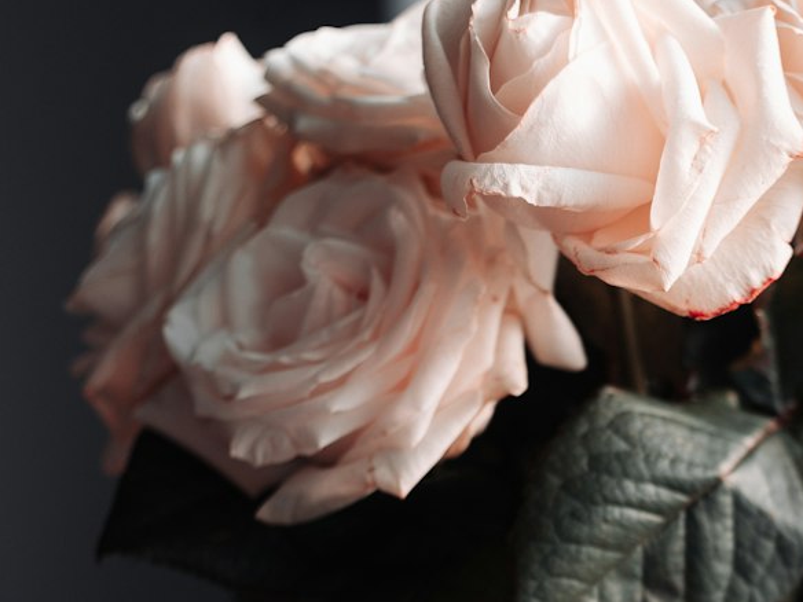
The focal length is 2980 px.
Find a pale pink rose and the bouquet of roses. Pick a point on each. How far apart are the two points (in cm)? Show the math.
Pale pink rose: at (363, 337), depth ≈ 71.2 cm
Bouquet of roses: at (608, 384), depth ≈ 78.6 cm
Difference across the image ≈ 5.7 cm
Depth difference = 78.6 - 71.2 = 7.4 cm
Total distance = √(difference across the image² + depth difference²) = √(5.7² + 7.4²) = 9.3 cm
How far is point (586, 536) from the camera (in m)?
0.717
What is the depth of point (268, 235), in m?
0.739
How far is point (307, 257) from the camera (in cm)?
72.4
